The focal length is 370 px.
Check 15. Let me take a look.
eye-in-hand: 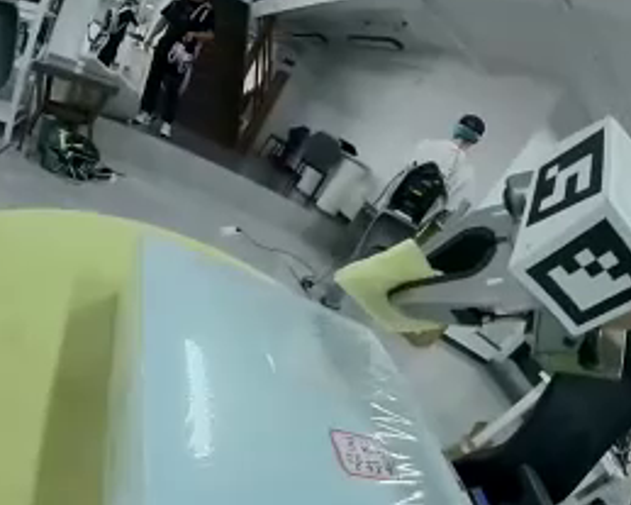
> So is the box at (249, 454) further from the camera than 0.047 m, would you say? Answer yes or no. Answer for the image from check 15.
Yes
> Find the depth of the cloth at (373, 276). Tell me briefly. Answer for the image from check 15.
About 0.32 m.
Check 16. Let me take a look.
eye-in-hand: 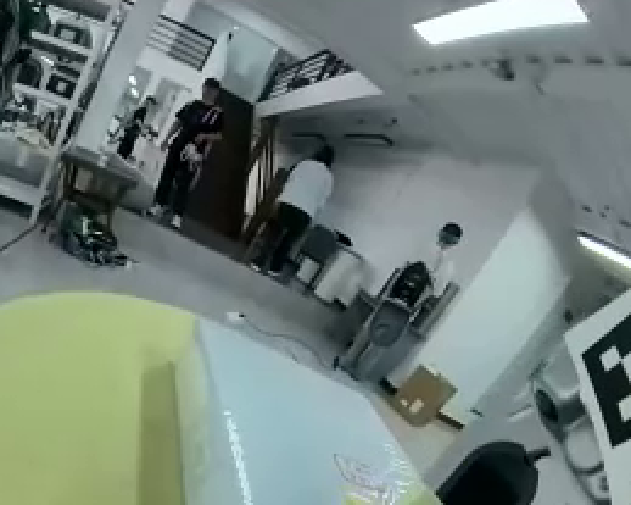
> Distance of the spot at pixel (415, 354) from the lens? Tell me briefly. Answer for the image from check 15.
Estimated at 3.32 m.
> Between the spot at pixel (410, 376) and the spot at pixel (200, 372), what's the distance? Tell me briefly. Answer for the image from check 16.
Around 3.62 m.
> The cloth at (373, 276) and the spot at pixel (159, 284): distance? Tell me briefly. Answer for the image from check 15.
approx 0.20 m
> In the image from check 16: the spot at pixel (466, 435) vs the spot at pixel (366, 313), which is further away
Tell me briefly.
the spot at pixel (366, 313)
